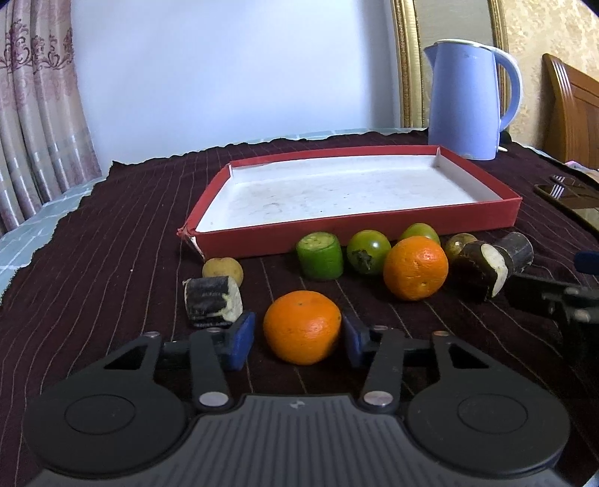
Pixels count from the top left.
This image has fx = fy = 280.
Taking depth into account, pixel (247, 59) and pixel (256, 59) are 3.0cm apart.
Taking depth into account, pixel (512, 326) and pixel (484, 188) are 20.3cm apart.
Taking depth into account, pixel (162, 306) and pixel (186, 90) are 91.9cm apart.
The front-to-back separation from pixel (512, 326) back to pixel (256, 59) is 62.8cm.
Pixel (186, 90) is at a depth of 82.3cm.
Pixel (247, 59) is at a depth of 76.5cm.
